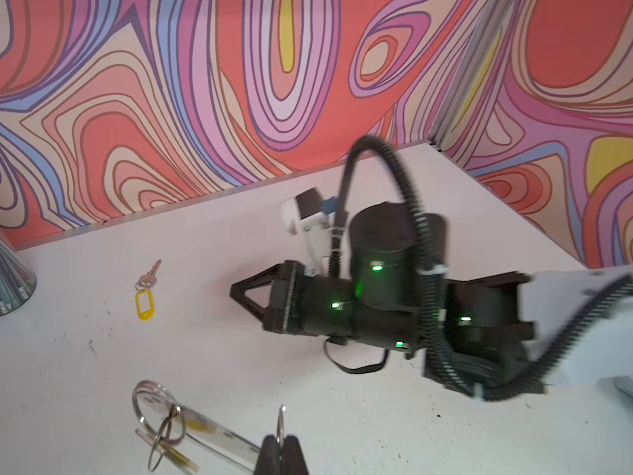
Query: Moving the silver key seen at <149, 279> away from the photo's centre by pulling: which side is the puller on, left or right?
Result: left
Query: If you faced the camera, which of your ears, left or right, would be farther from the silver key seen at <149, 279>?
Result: left
